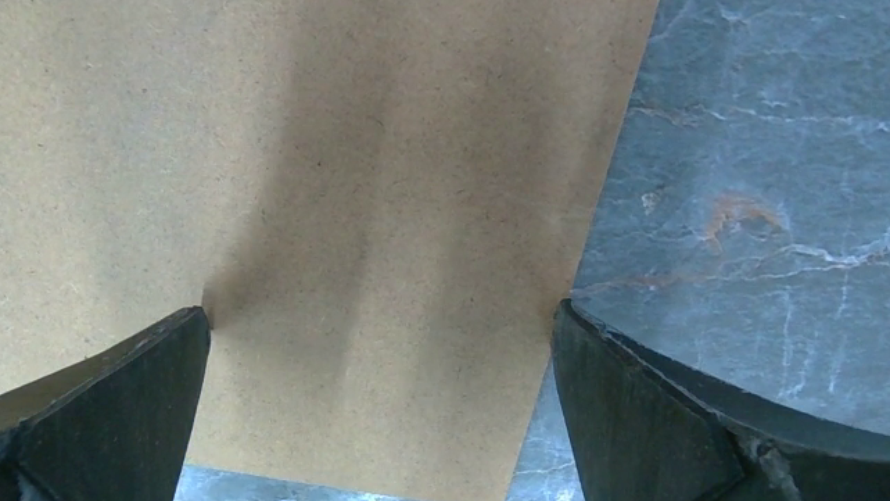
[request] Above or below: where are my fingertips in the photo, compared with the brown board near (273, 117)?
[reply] Below
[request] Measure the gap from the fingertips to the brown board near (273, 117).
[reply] About 5.4 centimetres
